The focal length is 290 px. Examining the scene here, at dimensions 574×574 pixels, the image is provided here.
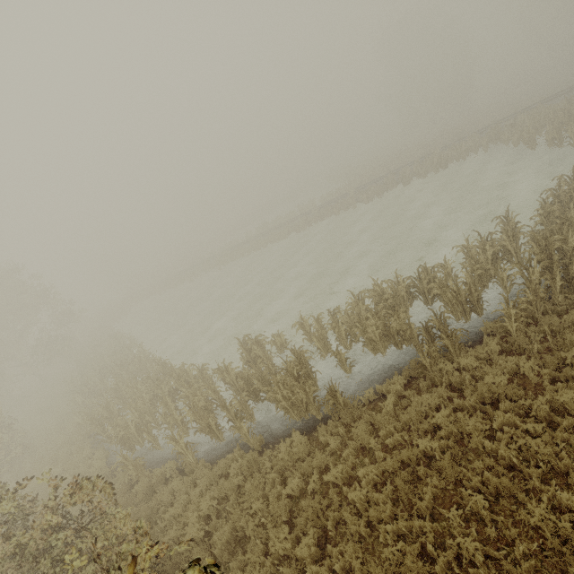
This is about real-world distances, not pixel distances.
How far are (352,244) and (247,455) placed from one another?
18.5 meters

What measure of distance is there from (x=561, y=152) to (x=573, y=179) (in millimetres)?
8922

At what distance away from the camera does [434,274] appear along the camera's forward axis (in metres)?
11.2

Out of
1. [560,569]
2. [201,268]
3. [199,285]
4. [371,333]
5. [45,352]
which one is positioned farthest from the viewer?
[201,268]

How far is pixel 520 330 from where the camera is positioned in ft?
26.5

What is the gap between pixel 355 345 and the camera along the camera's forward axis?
39.2ft

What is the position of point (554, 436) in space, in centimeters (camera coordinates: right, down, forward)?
(541, 302, 580)

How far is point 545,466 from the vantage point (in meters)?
5.45

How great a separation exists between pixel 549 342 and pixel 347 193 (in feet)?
104

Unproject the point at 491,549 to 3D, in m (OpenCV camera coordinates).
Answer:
(3.39, 4.36, 4.77)

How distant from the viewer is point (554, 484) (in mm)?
5113

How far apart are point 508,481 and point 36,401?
33465 mm

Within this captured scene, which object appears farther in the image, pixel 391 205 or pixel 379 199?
pixel 379 199

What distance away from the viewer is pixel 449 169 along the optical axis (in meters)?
27.2

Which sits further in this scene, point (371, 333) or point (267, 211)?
point (267, 211)

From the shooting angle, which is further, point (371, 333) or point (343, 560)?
point (371, 333)

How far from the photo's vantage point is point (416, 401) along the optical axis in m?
7.89

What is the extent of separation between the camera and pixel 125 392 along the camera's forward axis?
14883 mm

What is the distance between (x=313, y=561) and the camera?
5996 millimetres

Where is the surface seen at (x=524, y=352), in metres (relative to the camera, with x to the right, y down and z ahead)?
(6.48, 1.78, 7.84)

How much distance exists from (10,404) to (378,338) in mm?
31569

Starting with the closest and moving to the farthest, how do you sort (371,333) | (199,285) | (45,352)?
(371,333), (45,352), (199,285)

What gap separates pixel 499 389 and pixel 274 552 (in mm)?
6266
